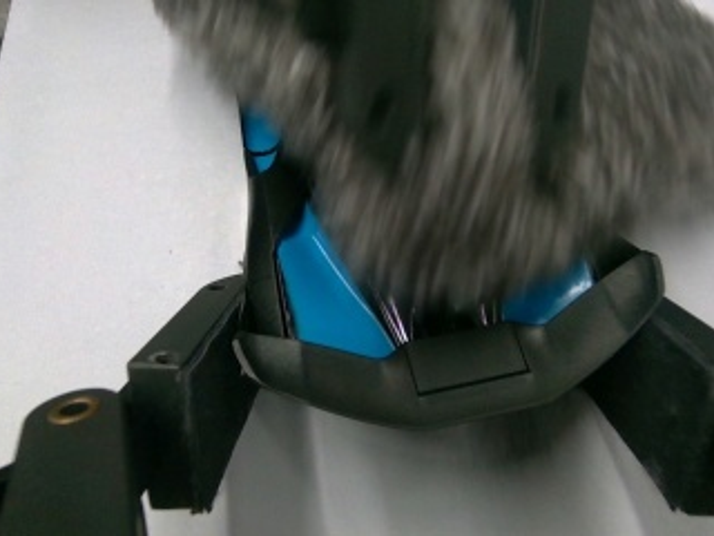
(1) The surface at (230, 173) to the surface at (126, 54), how far? Give it in centimeters.
Solution: Approximately 6.3 centimetres.
(2) how far away is the surface at (420, 510) from the camera in this shot
Give it in centimeters.
Solution: I'd estimate 9.2 centimetres.
(3) What's the as-the-crow-flies distance from the surface at (391, 387) to the surface at (313, 197)? Give it in centimeters.
Solution: About 3.5 centimetres apart.
